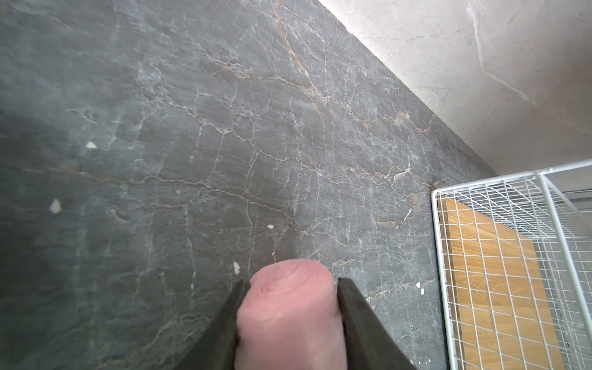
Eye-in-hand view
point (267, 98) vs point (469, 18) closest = point (267, 98)
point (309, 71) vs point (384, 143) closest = point (309, 71)
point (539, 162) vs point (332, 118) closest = point (332, 118)
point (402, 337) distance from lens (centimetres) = 15.4
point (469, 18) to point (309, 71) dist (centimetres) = 18.7
